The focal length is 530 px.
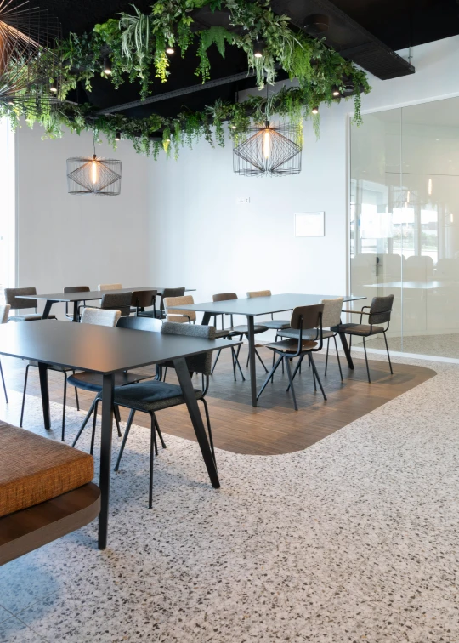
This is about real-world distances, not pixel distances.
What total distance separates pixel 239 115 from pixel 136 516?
6025 mm

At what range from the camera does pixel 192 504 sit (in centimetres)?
266

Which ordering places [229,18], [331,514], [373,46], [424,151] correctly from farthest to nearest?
[424,151], [373,46], [229,18], [331,514]

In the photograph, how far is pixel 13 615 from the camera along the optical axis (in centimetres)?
183

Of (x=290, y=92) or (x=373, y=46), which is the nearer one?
(x=373, y=46)

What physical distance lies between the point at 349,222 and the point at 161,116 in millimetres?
3043

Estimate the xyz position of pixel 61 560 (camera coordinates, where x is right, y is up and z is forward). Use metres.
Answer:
(-0.69, -0.98, 2.19)

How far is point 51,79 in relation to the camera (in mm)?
3330

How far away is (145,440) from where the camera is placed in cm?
362

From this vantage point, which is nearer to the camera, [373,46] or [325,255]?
[373,46]

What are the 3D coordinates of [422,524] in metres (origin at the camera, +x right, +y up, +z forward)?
(0.88, -0.93, 2.45)

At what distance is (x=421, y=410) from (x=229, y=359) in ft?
9.14

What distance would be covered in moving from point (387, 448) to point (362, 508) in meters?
0.90

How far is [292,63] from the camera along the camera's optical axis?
5.27m

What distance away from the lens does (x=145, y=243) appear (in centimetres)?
977

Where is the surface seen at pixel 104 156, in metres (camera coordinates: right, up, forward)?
(-2.16, 2.84, 9.15)

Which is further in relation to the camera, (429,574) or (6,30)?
(6,30)

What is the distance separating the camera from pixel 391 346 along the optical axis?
6965 millimetres

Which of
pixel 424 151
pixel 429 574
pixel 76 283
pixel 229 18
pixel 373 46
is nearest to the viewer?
pixel 429 574

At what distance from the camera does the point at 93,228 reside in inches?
352

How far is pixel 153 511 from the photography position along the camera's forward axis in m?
2.60

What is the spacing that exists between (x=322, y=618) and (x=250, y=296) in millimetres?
4568

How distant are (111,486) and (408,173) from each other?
551 cm
